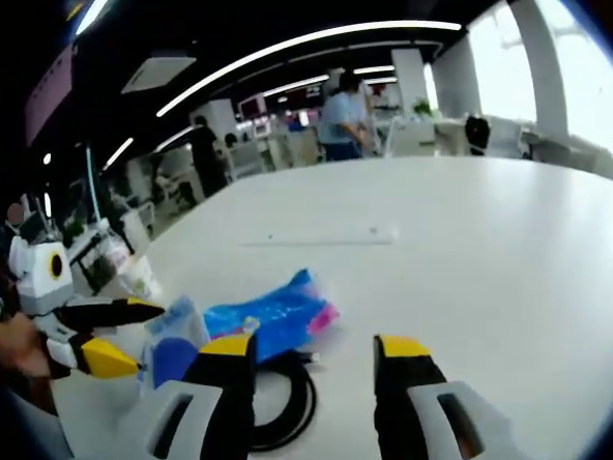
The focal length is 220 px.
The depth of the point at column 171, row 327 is 0.249m.
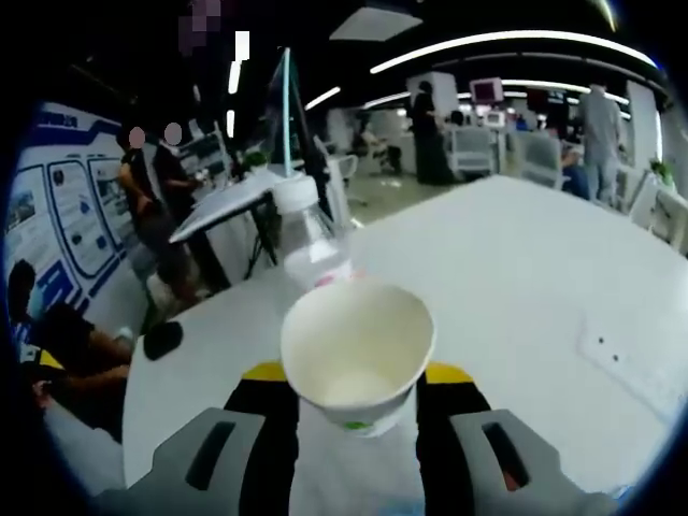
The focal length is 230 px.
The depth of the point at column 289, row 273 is 0.175m.
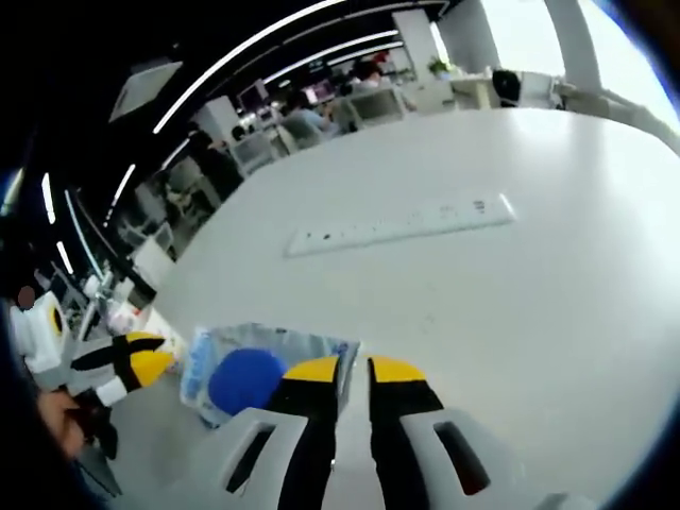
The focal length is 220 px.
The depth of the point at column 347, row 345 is 0.159m.
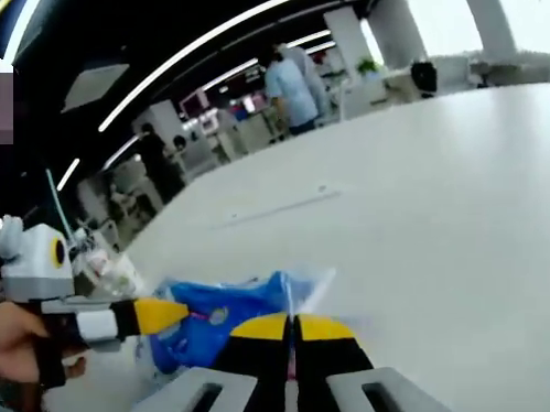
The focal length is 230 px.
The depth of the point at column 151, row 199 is 4.034m.
